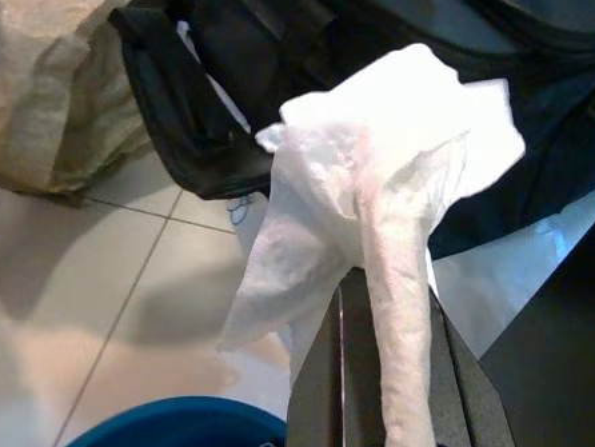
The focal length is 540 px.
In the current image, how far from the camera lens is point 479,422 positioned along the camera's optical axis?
70 mm

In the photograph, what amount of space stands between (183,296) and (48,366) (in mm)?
210

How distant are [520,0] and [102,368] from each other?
73.9 centimetres

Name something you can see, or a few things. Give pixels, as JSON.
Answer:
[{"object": "white tissue", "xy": [379, 179]}]

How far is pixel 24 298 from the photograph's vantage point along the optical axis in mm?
867

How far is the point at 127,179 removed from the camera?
3.405 ft

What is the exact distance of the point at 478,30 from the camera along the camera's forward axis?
11.83 inches

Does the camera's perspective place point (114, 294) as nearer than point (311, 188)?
No

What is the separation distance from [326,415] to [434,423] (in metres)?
0.014

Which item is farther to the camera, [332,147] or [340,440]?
[332,147]

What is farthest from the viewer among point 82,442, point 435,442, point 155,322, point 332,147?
point 155,322

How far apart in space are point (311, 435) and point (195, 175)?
43.6cm

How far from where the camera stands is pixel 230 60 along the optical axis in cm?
50.7

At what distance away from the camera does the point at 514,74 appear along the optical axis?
30.7 cm

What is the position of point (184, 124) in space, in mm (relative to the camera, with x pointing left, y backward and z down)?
(111, -545, -98)

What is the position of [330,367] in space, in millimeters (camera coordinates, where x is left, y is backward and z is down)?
(-5, -78, 20)

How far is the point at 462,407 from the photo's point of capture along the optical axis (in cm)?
7.1

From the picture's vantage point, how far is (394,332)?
0.073m
